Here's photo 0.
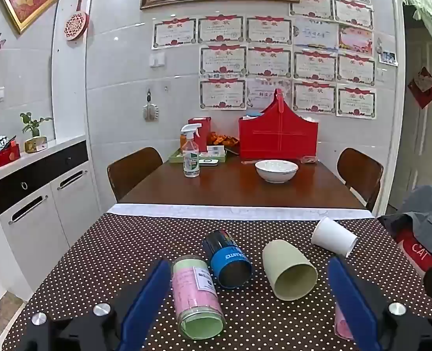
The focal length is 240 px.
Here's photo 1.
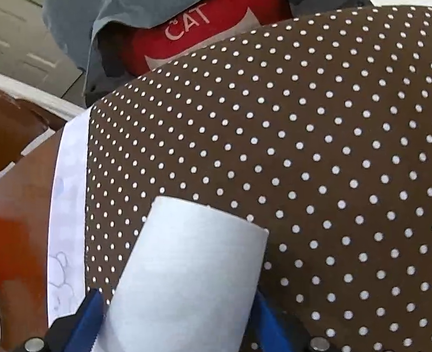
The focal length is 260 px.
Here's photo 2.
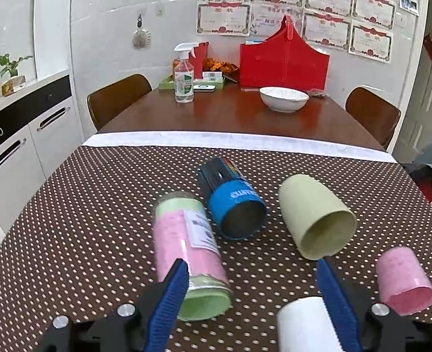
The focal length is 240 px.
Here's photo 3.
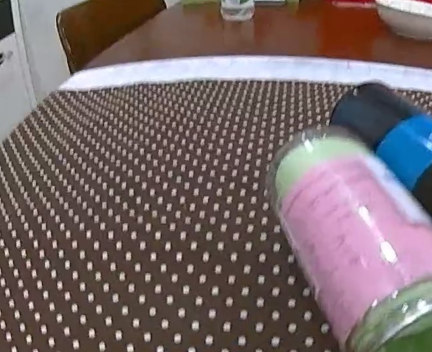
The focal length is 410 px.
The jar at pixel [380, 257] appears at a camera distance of 147 mm.
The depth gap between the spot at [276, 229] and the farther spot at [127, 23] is 625 mm.
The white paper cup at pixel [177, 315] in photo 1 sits 80 mm from the camera.
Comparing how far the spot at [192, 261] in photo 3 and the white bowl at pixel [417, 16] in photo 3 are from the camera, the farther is the white bowl at pixel [417, 16] in photo 3.
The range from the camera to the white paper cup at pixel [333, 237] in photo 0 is 449 mm.
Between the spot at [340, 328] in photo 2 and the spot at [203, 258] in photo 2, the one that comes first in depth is the spot at [340, 328] in photo 2.
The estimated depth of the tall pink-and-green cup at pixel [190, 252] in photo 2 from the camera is 210 mm.
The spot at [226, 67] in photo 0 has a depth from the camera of 1308 mm.
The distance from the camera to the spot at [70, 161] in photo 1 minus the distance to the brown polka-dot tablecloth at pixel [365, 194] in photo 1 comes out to 128 mm.
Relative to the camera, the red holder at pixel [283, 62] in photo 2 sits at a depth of 972 mm.
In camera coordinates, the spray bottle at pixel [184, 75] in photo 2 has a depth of 773 mm.
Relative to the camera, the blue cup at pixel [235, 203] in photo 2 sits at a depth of 271 mm.
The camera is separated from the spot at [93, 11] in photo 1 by 343 mm.
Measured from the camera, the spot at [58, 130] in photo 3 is 420 mm away.
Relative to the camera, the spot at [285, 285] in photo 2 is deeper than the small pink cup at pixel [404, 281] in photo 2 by 70 mm.
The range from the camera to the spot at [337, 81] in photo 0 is 1238 mm.
